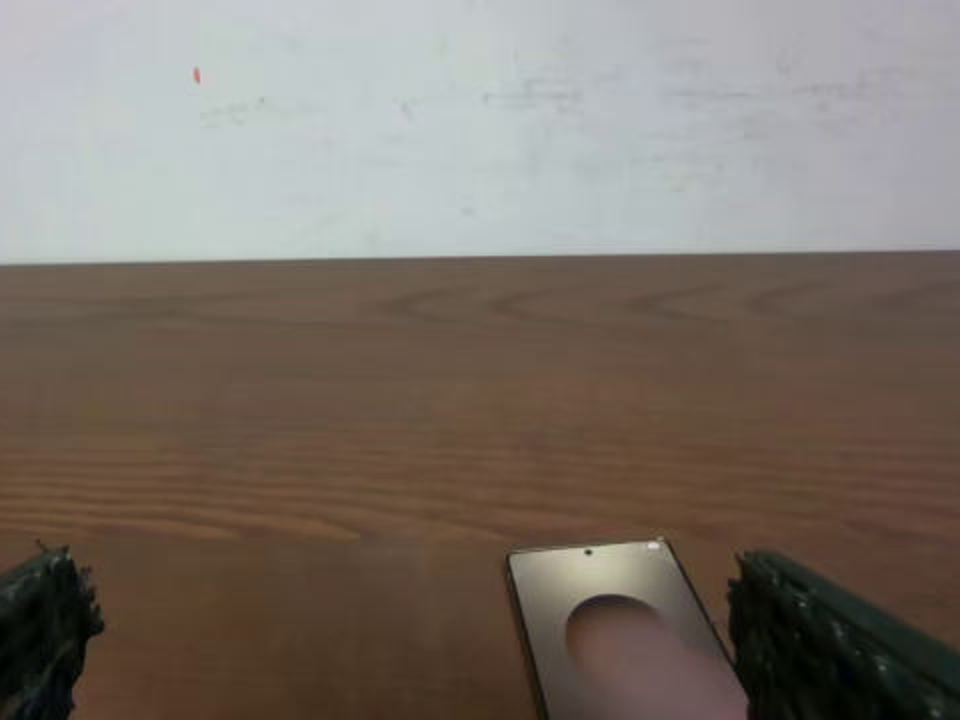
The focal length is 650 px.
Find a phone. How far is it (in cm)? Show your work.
Location: (625, 651)
Opposite edges: (525, 644), (711, 627)
Size in pixels = sqrt((711 - 525)**2 + (644 - 627)**2) = 187 px
True size ~ 7.9 cm
Distance = focal length * true size / size in pixels = 650 * 7.9 / 187 = 27.5 cm
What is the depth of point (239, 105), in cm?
55.3
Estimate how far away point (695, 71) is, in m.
0.518
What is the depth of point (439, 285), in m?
0.562
